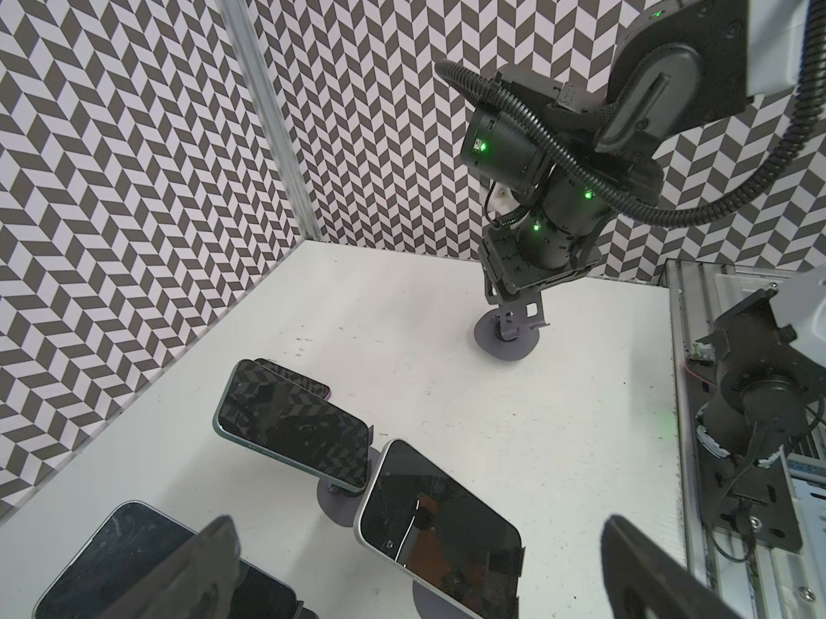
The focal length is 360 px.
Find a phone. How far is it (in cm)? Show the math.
Location: (425, 524)
Edges: (419, 581), (475, 497)
Size in pixels = sqrt((475 - 419)**2 + (581 - 497)**2) = 101 px
True size ~ 7.3 cm
Distance = focal length * true size / size in pixels = 360 * 7.3 / 101 = 26.0 cm
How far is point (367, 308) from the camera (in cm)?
61.9
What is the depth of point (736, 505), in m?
0.334
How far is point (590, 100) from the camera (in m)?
0.231
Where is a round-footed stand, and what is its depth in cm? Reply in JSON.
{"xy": [338, 502], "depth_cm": 39.5}
